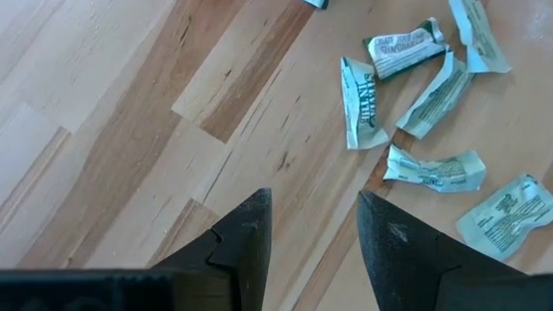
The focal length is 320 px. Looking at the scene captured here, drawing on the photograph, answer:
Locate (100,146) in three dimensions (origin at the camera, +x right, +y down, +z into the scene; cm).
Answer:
(-11.4, -0.6, 21.3)

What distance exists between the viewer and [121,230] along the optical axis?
20.4cm

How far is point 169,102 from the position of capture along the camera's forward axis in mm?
215

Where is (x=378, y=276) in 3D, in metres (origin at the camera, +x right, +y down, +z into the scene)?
(0.030, 0.036, 0.095)

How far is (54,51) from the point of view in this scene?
22.4 cm

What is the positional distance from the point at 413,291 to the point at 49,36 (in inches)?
10.55

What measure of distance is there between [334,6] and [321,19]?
0.013 meters

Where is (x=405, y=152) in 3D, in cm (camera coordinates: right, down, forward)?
(8.1, -0.2, 19.8)

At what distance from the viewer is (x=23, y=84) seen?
22.2 cm

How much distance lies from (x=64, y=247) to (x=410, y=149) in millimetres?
225

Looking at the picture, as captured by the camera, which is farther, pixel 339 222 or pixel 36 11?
pixel 36 11

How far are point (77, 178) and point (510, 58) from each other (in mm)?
296

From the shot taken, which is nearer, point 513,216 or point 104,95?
point 513,216

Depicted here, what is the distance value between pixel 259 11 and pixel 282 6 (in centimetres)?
1.6

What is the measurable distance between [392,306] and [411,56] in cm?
16.8

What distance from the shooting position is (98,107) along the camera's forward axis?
0.217 meters

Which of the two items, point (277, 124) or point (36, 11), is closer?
point (277, 124)

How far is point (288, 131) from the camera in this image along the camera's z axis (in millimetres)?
208

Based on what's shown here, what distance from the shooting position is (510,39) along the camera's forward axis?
0.688 ft

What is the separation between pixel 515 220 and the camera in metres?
0.190

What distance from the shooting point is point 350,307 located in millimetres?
191
